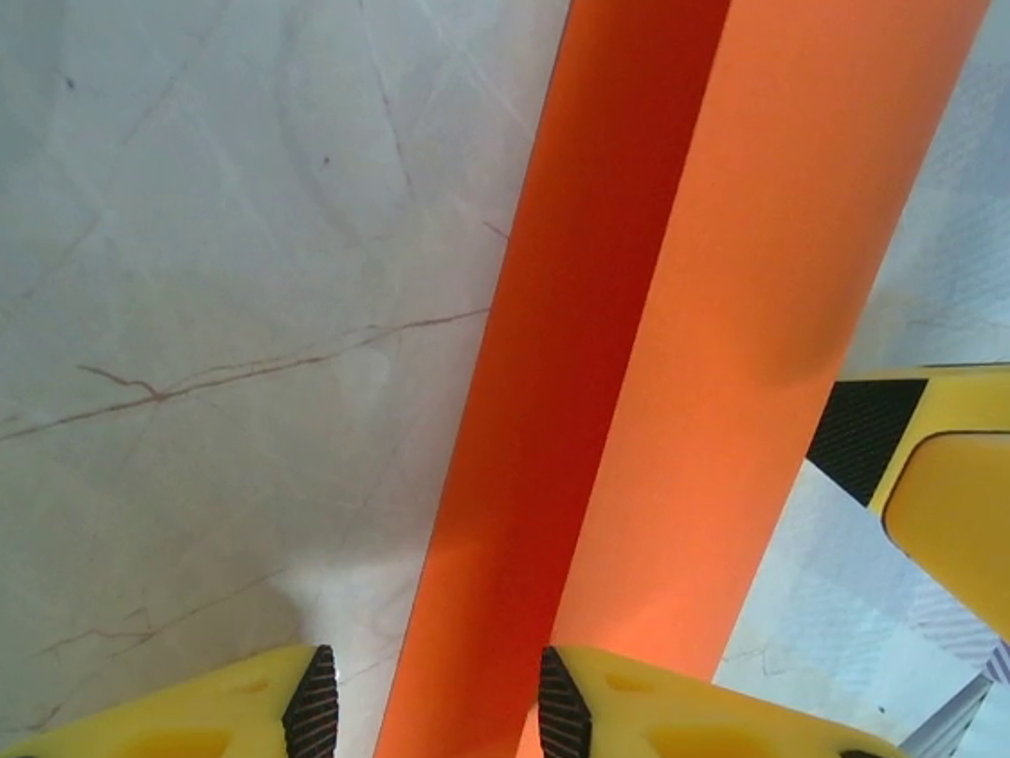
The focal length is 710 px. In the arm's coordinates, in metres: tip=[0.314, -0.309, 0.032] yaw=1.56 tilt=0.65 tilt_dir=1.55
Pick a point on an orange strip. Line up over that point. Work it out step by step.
Orange strip: pixel (640, 45)
Spot straight below the gripper: (381, 624)
Offset right in the picture ≈ 0.032 m
Offset up in the picture ≈ 0.074 m
Picture right, in the arm's axes = (cos(yaw), sin(yaw)) = (cos(1.56), sin(1.56)) = (0.011, 1.000)
Picture up, in the arm's axes = (-sin(yaw), cos(yaw)) = (-1.000, 0.011)
Move = offset right × picture right + offset up × picture up = 0.032 × (0.011, 1.000) + 0.074 × (-1.000, 0.011) = (-0.074, 0.033) m
Goal = tip + move = (0.314, -0.309) + (-0.074, 0.033) = (0.240, -0.276) m
Length of the move = √((-0.074)² + 0.033²) = 0.081 m
Lined up before moving (within 0.02 m)? 0.081 ≥ 0.02, so no
